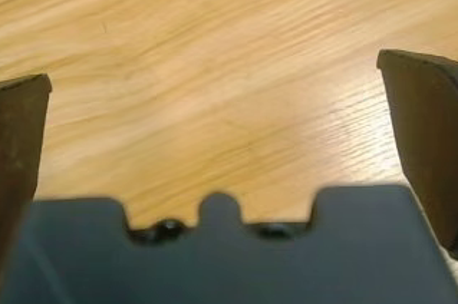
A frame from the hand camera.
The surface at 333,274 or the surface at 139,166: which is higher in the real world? surface at 333,274
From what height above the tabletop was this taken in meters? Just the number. 0.259
